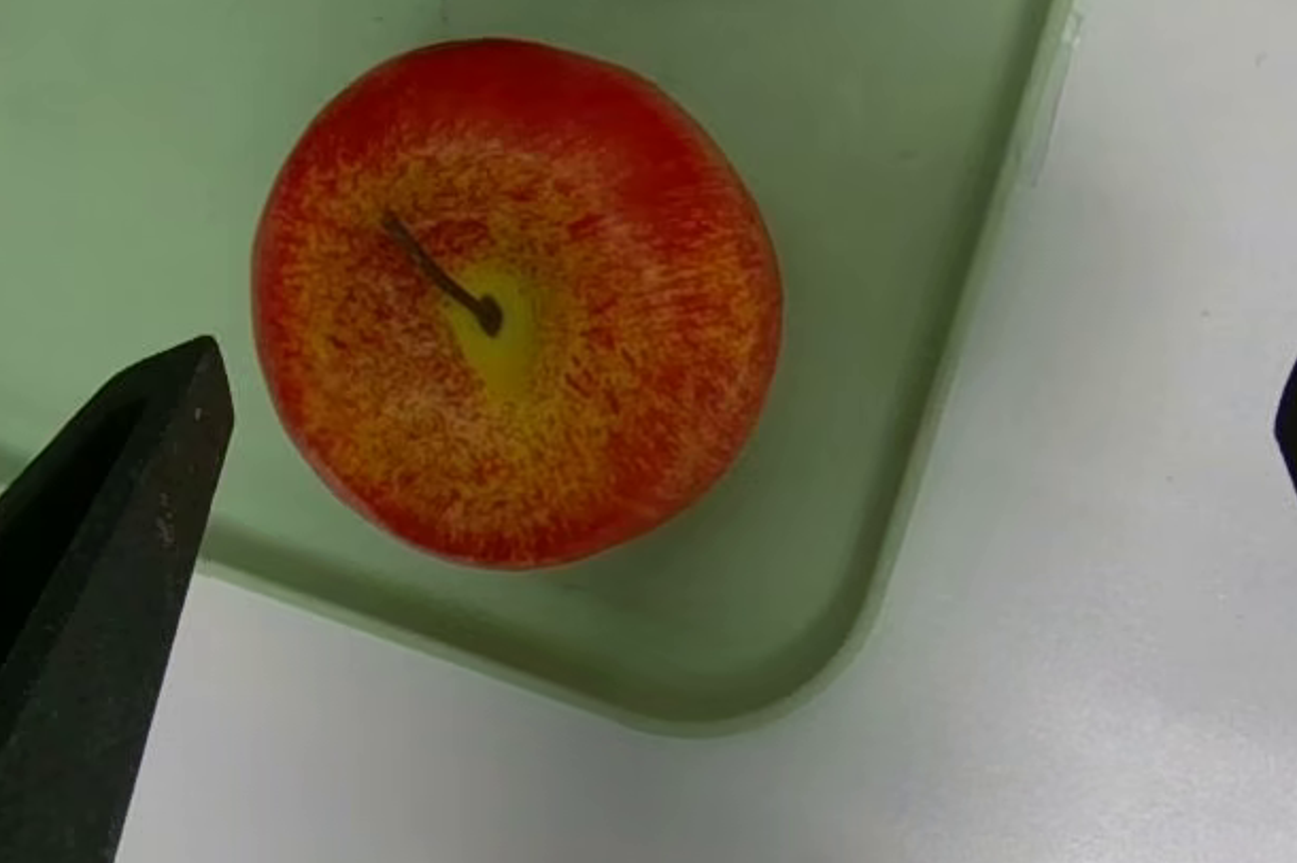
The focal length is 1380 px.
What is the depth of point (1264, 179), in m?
0.232
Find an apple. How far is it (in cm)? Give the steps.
Pixel: (509, 258)
Edge pixels: (254, 302), (781, 302)
Apparent size = 781 - 254 = 527 px
Physical size ~ 7.4 cm
Depth = focal length * physical size / apparent size = 1380 * 7.4 / 527 = 19.4 cm
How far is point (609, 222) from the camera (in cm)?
18.1
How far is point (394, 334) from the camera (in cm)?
19.0
